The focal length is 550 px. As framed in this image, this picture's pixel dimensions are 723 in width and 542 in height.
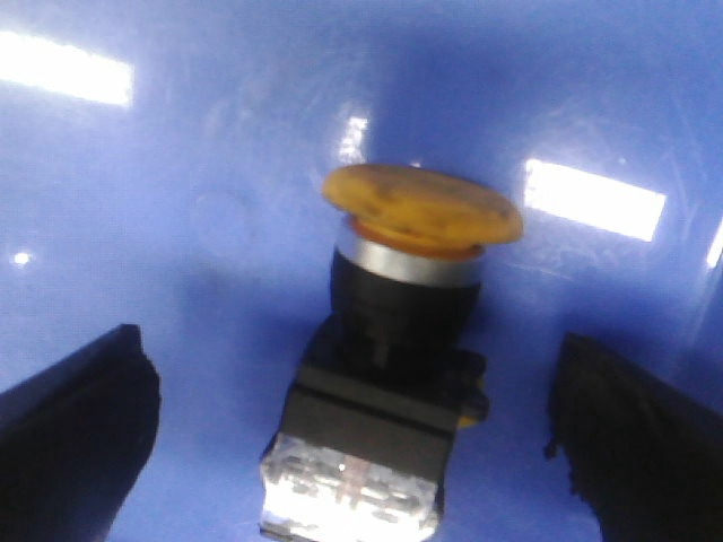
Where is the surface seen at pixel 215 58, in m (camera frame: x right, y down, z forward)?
(-0.032, -0.041, 0.123)

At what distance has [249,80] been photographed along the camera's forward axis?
123mm

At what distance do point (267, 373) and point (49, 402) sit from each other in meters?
0.07

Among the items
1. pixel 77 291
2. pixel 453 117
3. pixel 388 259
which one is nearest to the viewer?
pixel 388 259

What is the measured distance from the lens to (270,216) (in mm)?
128

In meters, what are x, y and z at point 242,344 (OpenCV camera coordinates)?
(-0.029, 0.024, 0.136)

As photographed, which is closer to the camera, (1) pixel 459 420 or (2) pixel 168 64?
(1) pixel 459 420

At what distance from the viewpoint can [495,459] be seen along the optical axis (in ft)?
0.43

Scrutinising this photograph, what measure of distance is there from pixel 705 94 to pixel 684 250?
0.03 metres

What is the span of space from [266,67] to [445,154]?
0.143ft

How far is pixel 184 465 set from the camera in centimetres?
14.5

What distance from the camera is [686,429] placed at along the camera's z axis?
75 millimetres

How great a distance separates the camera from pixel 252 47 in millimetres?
121

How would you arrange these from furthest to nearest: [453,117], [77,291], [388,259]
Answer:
[77,291], [453,117], [388,259]

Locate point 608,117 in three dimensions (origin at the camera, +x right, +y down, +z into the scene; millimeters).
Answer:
(50, -26, 113)

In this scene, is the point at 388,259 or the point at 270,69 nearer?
the point at 388,259

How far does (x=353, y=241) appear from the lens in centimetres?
10.0

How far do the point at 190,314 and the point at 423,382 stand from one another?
0.06m

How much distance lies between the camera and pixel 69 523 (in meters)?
0.08

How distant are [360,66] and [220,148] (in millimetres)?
37

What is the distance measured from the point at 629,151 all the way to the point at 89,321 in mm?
132

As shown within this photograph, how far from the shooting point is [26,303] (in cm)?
14.3

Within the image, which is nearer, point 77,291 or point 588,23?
point 588,23
